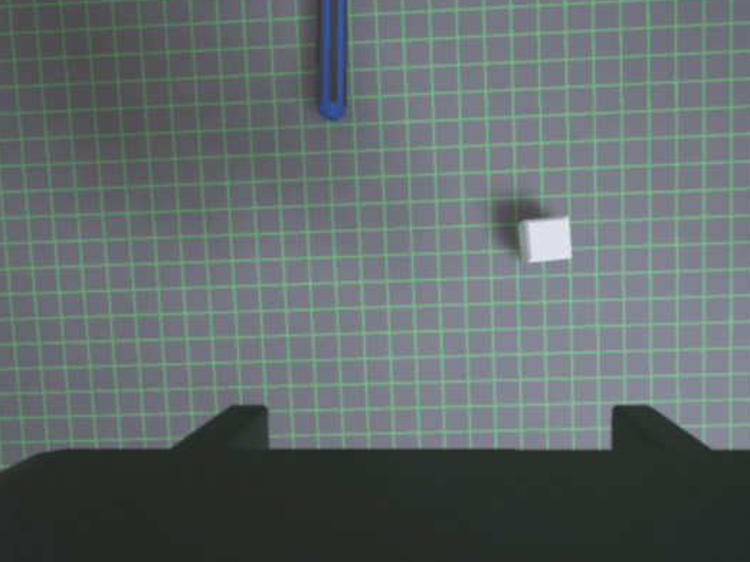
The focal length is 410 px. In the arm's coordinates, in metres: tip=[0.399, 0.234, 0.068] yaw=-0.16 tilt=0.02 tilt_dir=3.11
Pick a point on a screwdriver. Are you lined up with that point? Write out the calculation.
Screwdriver: pixel (331, 36)
Spot straight below the gripper: (442, 354)
Offset right in the picture: about -0.046 m
Offset up in the picture: about 0.137 m
Picture right, in the arm's axes = (cos(yaw), sin(yaw)) = (cos(-0.16), sin(-0.16)) = (0.987, -0.159)
Picture up, in the arm's axes = (-sin(yaw), cos(yaw)) = (0.159, 0.987)
Move = offset right * picture right + offset up * picture up = -0.046 * (0.987, -0.159) + 0.137 * (0.159, 0.987) = (-0.024, 0.143) m
Target = tip + move = (0.399, 0.234) + (-0.024, 0.143) = (0.375, 0.377) m
Length of the move = sqrt((-0.024)^2 + 0.143^2) = 0.145 m
Lined up (within 0.02 m)? 0.145 >= 0.02, so no
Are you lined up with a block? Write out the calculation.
Block: pixel (544, 239)
Spot straight below the gripper: (442, 354)
Offset right in the picture: about 0.042 m
Offset up in the picture: about 0.052 m
Picture right, in the arm's axes = (cos(yaw), sin(yaw)) = (cos(-0.16), sin(-0.16)) = (0.987, -0.159)
Picture up, in the arm's axes = (-sin(yaw), cos(yaw)) = (0.159, 0.987)
Move = offset right * picture right + offset up * picture up = 0.042 * (0.987, -0.159) + 0.052 * (0.159, 0.987) = (0.050, 0.045) m
Target = tip + move = (0.399, 0.234) + (0.050, 0.045) = (0.449, 0.279) m
Length of the move = sqrt(0.050^2 + 0.045^2) = 0.067 m
Lined up (within 0.02 m)? 0.067 >= 0.02, so no
